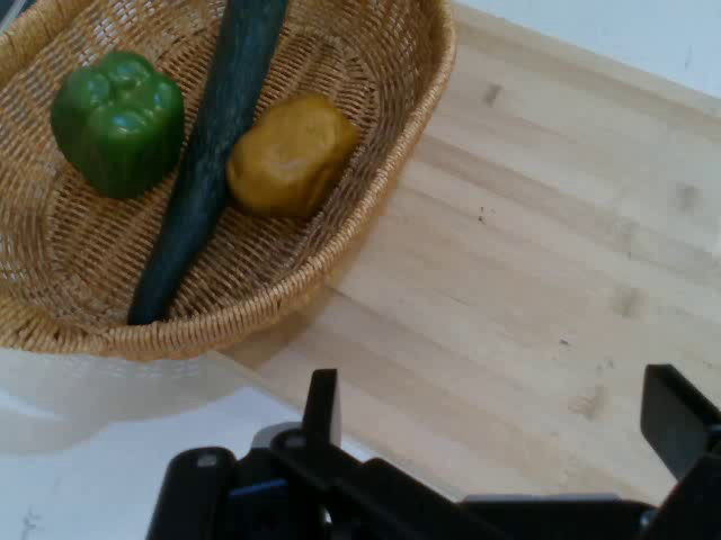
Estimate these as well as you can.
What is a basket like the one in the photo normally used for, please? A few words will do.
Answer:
Holding or carrying things
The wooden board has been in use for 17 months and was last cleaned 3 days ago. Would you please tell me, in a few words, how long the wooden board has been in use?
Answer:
17 months
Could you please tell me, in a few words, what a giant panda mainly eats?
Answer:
Mostly bamboo
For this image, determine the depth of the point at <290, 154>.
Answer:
That's 40.7cm.
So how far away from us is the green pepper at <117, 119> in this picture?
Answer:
38.6cm, roughly.
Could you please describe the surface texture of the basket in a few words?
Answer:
Woven, wicker-like texture
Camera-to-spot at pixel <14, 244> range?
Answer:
Close to 42.2cm.
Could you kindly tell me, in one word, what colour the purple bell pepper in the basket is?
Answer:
Green
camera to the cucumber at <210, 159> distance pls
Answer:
Its depth is about 42.3cm.
